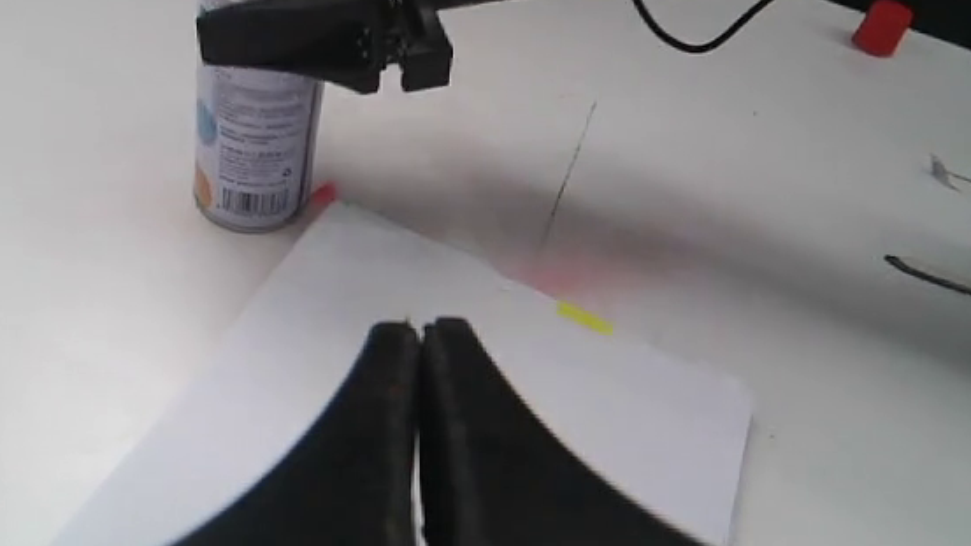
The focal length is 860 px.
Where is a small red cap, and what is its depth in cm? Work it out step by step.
Location: (882, 23)
Edge pixels: (864, 16), (901, 39)
Size in the image = sqrt((901 - 864)^2 + (39 - 16)^2) = 44 px
Actual size ≈ 3.5 cm
Depth = focal length * actual size / size in the image = 860 * 3.5 / 44 = 68.4 cm
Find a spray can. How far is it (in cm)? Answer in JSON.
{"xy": [260, 141], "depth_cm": 39.7}
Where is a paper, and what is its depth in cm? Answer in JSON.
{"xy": [557, 404], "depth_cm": 40.0}
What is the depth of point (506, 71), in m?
0.602
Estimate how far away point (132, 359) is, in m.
0.379
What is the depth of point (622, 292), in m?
0.465
